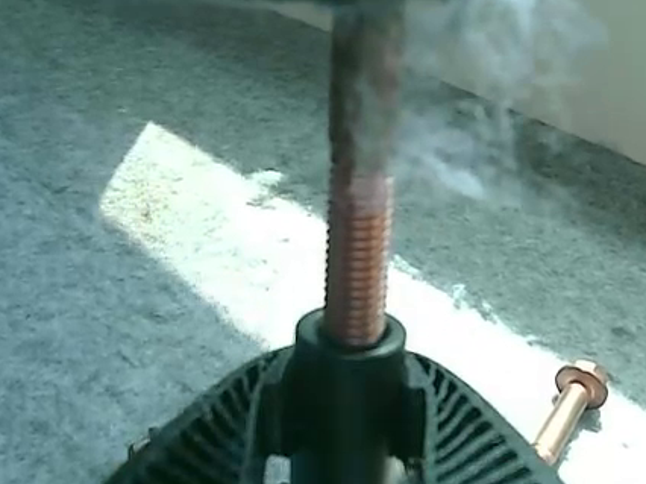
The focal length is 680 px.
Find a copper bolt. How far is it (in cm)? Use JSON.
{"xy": [367, 34], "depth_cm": 9.1}
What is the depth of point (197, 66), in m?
0.47
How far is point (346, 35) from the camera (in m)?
0.09
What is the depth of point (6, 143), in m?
0.36
